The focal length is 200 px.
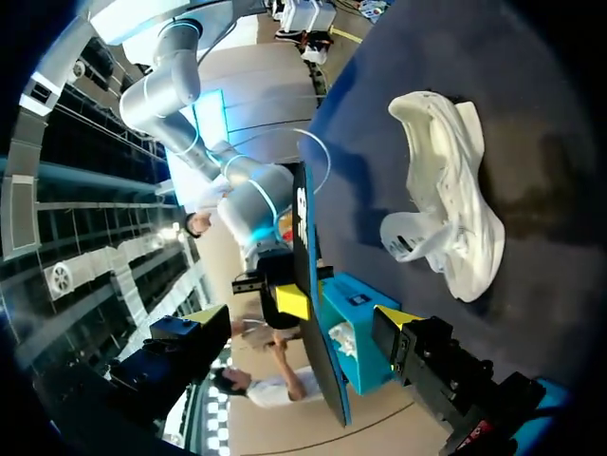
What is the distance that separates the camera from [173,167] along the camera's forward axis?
154.4cm

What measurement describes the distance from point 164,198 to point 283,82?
5722mm

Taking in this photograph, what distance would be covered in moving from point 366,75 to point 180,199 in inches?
74.42

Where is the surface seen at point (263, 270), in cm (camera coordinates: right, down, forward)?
(-4.9, 4.8, 24.9)

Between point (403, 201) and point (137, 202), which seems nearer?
point (403, 201)

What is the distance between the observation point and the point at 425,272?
0.346 meters

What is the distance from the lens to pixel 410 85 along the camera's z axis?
0.243 metres

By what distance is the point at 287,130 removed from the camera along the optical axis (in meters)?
2.118

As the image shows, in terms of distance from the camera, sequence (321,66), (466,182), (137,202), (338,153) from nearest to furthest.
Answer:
(466,182)
(338,153)
(321,66)
(137,202)

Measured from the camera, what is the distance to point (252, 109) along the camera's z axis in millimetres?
1936

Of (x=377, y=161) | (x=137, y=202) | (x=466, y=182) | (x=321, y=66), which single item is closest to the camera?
(x=466, y=182)

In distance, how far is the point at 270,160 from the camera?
2.149 metres

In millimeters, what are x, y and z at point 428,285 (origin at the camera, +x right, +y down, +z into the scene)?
(257, 107, 340)

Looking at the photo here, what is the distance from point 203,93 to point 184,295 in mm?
6369

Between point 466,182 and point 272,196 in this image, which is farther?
point 272,196

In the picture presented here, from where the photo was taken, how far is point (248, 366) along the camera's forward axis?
1.890m

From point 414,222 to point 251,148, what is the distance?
218.7 centimetres

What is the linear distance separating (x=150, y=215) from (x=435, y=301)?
673.4 cm

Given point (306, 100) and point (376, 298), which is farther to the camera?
point (306, 100)

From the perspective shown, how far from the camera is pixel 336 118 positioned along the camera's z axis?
54.3 cm

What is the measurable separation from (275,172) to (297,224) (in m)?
0.255

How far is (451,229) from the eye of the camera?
0.166m

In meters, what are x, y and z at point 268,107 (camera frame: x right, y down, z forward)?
(-0.381, -1.445, 1.982)
